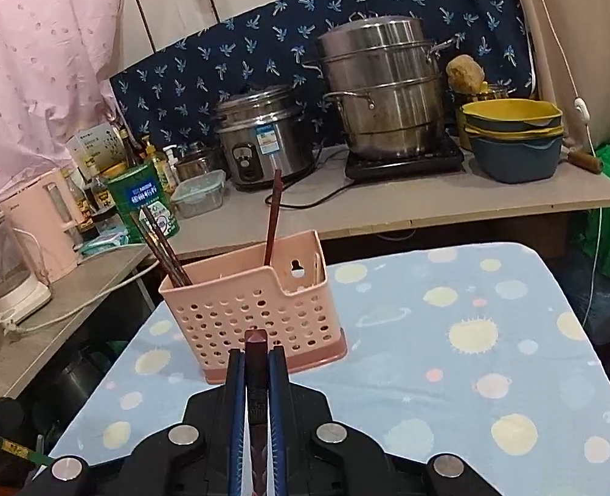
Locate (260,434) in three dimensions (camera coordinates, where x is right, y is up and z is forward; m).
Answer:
(-0.013, -0.060, 0.111)

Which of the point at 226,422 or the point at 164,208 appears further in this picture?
the point at 164,208

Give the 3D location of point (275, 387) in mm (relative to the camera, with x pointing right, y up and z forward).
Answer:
(-7, -37, 94)

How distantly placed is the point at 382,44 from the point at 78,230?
104.5 cm

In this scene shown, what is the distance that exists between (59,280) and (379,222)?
0.73 m

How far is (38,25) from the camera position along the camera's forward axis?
83.7 cm

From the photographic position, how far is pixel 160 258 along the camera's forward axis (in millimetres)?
436

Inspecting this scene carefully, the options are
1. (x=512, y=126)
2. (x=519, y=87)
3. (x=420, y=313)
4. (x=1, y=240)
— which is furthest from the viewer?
(x=519, y=87)

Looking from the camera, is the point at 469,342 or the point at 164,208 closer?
the point at 469,342

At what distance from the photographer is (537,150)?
0.63 m

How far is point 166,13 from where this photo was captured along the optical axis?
1.15 meters

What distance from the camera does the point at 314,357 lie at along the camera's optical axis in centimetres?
43.9

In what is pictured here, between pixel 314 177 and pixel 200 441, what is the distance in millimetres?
983

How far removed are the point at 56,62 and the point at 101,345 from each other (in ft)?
3.07

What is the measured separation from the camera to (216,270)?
0.45 m

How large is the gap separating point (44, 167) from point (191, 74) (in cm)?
58.6

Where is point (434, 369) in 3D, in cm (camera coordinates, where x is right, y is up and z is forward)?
(14.6, -13.0, 38.4)

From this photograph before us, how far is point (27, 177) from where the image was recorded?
859 mm

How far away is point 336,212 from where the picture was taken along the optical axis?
0.77 m

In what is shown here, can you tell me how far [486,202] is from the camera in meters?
0.65

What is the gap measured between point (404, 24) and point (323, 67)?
22.8 cm

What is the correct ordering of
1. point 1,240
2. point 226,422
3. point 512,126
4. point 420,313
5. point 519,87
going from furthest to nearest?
1. point 519,87
2. point 1,240
3. point 512,126
4. point 420,313
5. point 226,422
